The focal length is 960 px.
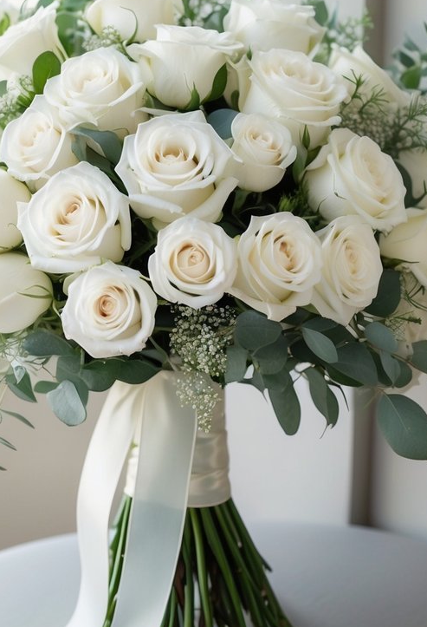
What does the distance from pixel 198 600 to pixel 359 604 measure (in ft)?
0.69

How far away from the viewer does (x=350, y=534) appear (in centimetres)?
127

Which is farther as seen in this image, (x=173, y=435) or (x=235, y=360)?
(x=173, y=435)

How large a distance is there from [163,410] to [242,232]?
0.70ft

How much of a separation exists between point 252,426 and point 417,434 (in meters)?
0.60

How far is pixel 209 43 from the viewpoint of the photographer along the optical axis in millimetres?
789

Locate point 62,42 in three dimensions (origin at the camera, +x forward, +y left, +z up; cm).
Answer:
(88, 14, 26)

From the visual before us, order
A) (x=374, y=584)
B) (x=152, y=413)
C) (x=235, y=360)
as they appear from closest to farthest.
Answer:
(x=235, y=360)
(x=152, y=413)
(x=374, y=584)

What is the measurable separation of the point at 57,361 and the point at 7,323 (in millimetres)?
58

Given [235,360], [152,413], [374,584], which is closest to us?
[235,360]

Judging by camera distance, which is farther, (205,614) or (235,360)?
(205,614)

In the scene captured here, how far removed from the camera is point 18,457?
1520 millimetres

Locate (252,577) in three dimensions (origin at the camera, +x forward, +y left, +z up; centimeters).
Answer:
(99, -4, -27)

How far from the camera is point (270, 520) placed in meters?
1.32

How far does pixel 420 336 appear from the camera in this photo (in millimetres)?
920

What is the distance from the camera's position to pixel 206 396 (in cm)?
80

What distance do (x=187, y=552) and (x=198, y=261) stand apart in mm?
364

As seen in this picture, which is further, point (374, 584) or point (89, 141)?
point (374, 584)

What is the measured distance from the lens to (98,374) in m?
0.79

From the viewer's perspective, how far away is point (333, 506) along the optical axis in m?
1.34

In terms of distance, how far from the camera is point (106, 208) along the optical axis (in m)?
0.73

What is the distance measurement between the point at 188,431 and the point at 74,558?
37 centimetres

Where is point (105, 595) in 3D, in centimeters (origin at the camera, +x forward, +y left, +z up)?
(95, 11, -27)
